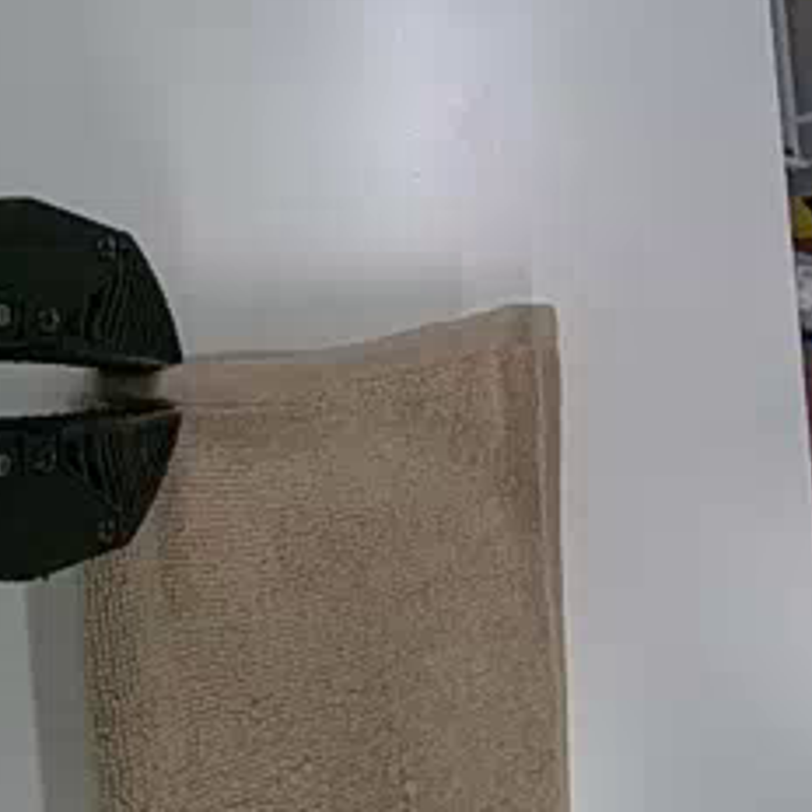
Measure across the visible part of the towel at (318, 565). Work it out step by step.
Physical size ≈ 16.9 cm
Opposite edges: (90, 571), (559, 559)
Size in the image = √((559 - 90)² + (571 - 559)²) = 469 px
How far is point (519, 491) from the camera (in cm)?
29.1
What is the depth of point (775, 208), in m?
0.439
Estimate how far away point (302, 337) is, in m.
0.266
